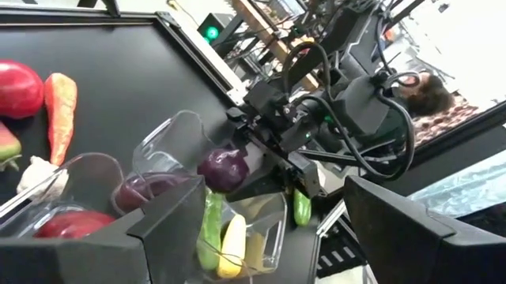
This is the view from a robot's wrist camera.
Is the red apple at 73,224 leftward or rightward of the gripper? left
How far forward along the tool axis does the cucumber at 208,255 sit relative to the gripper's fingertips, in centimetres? 18.3 cm
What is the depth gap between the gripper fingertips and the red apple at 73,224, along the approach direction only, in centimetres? 11.5 cm
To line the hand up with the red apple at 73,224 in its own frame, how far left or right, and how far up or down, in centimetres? 19.4 cm left and 10.8 cm down
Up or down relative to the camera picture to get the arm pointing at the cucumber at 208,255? down
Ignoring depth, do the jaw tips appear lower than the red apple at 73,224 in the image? no
